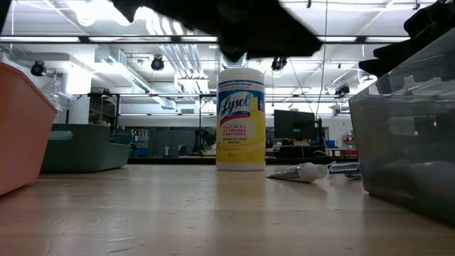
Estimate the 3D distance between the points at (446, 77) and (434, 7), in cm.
11.3
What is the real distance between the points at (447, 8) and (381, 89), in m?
0.152
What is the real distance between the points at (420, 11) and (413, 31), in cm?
3.5
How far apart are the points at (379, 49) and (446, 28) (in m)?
0.107
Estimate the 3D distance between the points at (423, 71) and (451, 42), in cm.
7.4
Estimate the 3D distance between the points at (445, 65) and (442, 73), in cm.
2.0
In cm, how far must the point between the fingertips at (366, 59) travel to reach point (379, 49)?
2.6
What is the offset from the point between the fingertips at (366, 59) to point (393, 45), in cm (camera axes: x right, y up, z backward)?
2.2, 1.2, 2.9
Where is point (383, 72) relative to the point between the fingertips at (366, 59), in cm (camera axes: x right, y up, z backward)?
4.1, -1.5, -2.1
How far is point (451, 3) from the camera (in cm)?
33.8
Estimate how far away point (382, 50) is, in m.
0.343
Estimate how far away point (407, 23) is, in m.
0.395
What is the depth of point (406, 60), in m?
0.332
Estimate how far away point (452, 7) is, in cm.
33.5
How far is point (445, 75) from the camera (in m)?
0.359
